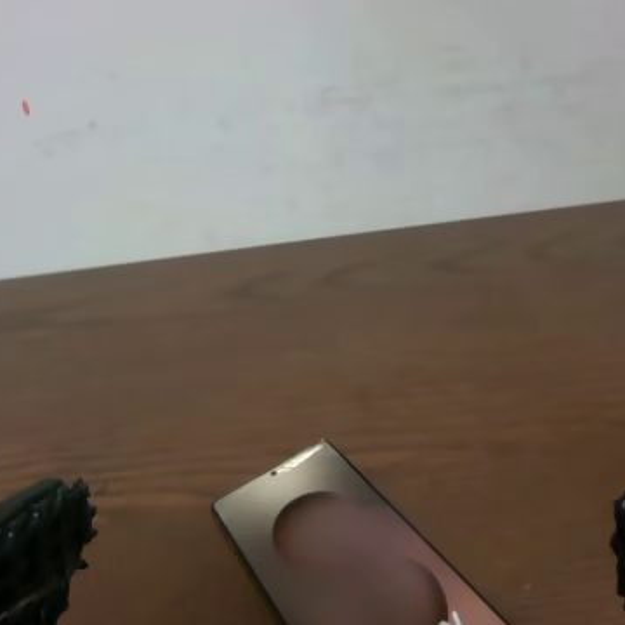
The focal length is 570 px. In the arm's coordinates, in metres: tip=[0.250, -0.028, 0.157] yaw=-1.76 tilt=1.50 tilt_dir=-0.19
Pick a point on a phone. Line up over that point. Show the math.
Phone: at (346, 570)
Spot straight below the gripper: below the image
Error right in the image ≈ -0.014 m
Error up in the image ≈ 0.105 m
Image right, in the arm's axes = (cos(yaw), sin(yaw)) = (cos(-1.76), sin(-1.76)) = (-0.188, -0.982)
Image up, in the arm's axes = (-sin(yaw), cos(yaw)) = (0.982, -0.188)
Move = error right · image right + error up · image up = -0.014 · (-0.188, -0.982) + 0.105 · (0.982, -0.188) = (0.106, -0.006) m
New position = tip + move = (0.250, -0.028) + (0.106, -0.006) = (0.356, -0.034) m
Length of the move = √(0.106² + (-0.006)²) = 0.106 m
Lined up before the move (within 0.02 m)? 0.106 ≥ 0.02, so no
